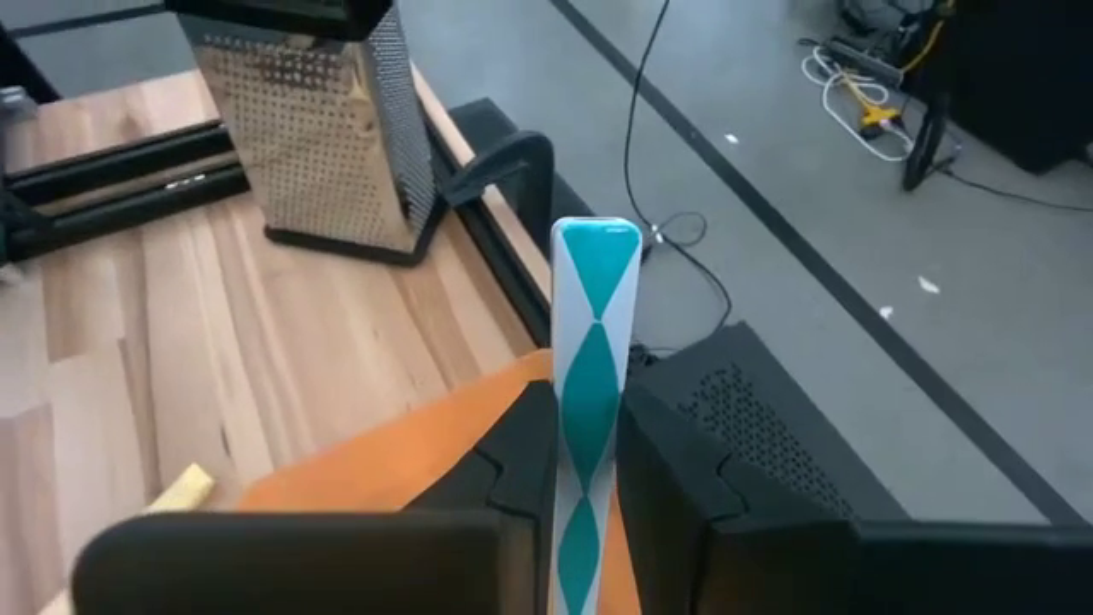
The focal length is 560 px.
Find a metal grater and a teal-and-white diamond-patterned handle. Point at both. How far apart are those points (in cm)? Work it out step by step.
Metal grater: at (301, 60), depth: about 30.1 cm
Teal-and-white diamond-patterned handle: at (593, 241), depth: about 8.9 cm
Difference across the image: about 18.8 cm
Depth difference = 30.1 - 8.9 = 21.2 cm
Distance = sqrt(difference across the image^2 + depth difference^2) = sqrt(18.8^2 + 21.2^2) = 28.3 cm
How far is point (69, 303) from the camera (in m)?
0.389
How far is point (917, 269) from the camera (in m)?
1.537
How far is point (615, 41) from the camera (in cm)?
209.9
